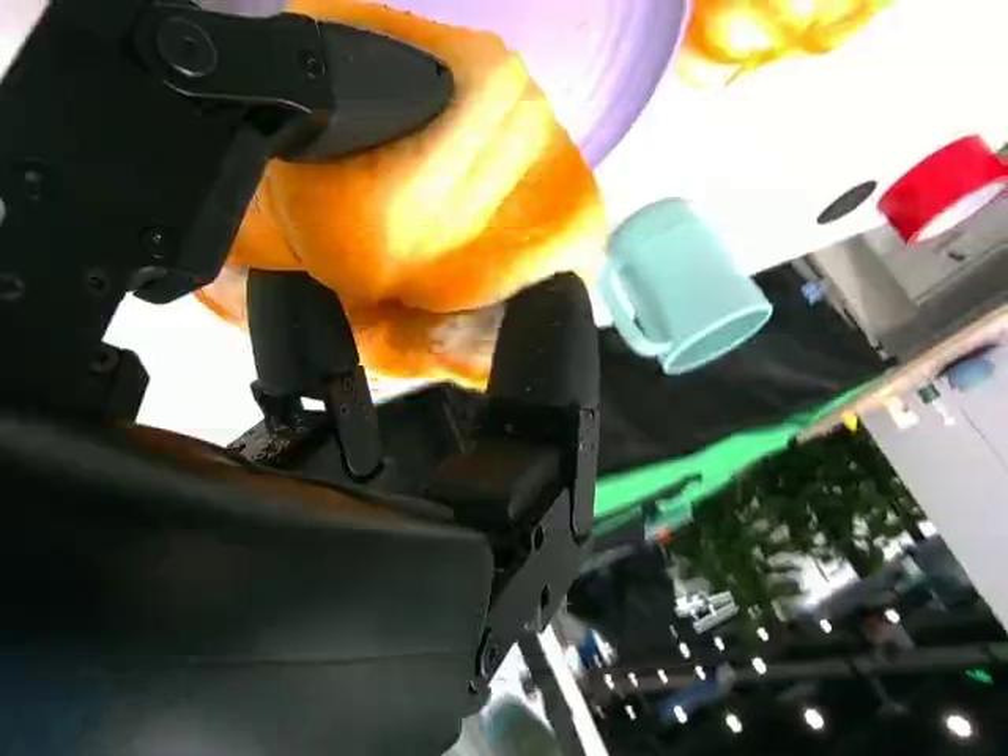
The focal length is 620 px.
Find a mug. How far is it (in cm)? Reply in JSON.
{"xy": [678, 284], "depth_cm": 39.9}
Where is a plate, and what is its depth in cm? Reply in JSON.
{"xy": [607, 65], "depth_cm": 25.7}
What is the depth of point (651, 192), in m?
0.399
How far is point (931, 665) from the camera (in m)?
3.461
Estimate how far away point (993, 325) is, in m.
1.705
